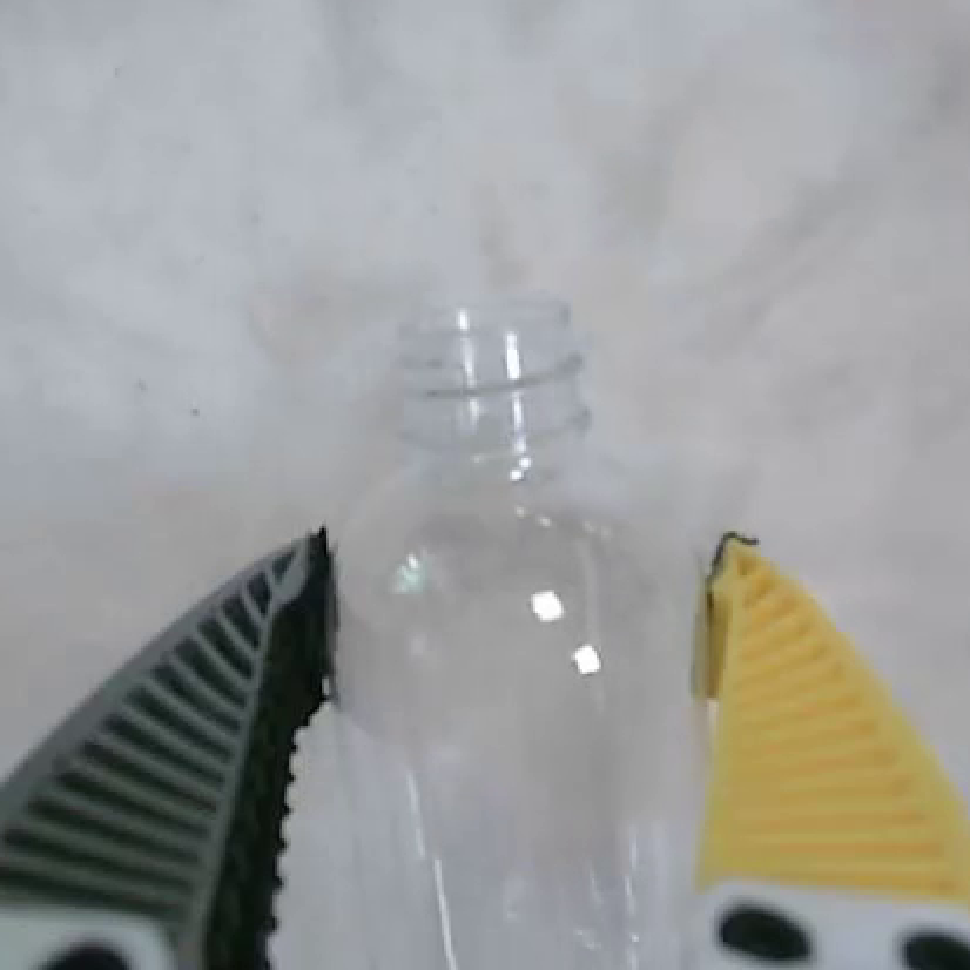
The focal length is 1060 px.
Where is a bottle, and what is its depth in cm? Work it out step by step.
Pixel: (522, 724)
Opposite edges: (337, 635), (691, 635)
Size in pixels = 691 - 337 = 354 px
Physical size ~ 4.4 cm
Distance = focal length * physical size / size in pixels = 1060 * 4.4 / 354 = 13.2 cm
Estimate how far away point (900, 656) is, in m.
0.14
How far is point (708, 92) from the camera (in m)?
0.12
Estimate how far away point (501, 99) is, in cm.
12.6
